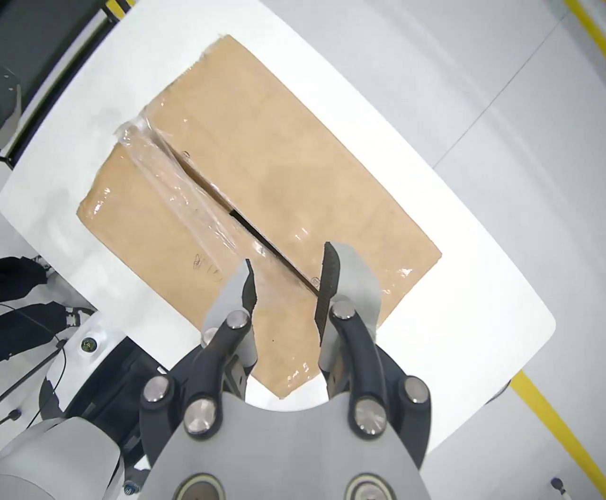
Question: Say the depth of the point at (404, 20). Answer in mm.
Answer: 884 mm

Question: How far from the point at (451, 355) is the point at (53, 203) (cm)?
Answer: 76.7 cm

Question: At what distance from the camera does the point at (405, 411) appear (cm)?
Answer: 6.8 cm

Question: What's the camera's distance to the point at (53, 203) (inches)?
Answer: 14.7 in

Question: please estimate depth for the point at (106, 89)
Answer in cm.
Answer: 35.4 cm

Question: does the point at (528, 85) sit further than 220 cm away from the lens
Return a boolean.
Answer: false

